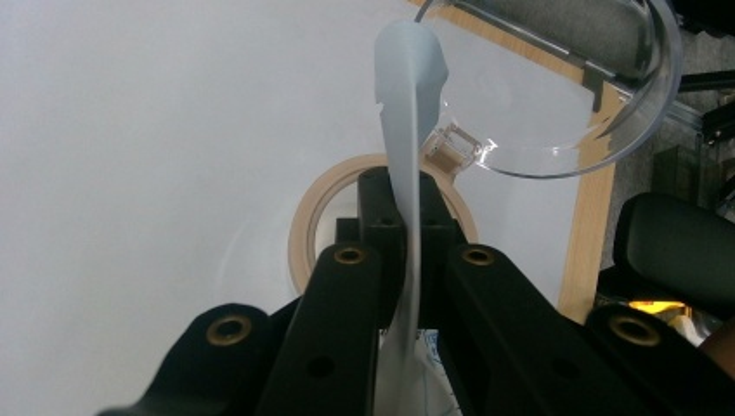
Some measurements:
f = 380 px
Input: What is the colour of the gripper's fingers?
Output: Black
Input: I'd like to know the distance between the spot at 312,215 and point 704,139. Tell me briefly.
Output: Roughly 1.682 meters.
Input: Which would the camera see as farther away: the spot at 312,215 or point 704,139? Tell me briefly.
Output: Point 704,139 lies farther out.
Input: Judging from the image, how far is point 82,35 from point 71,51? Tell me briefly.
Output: The distance is about 0.013 meters.
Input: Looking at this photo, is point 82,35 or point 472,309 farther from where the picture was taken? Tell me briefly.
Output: Point 82,35 is further.
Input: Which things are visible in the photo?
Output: A gripper holding a thin pale object, a round beige-rimmed container with an open clear lid, a white table with a wooden edge, and part of a dark chair are visible.
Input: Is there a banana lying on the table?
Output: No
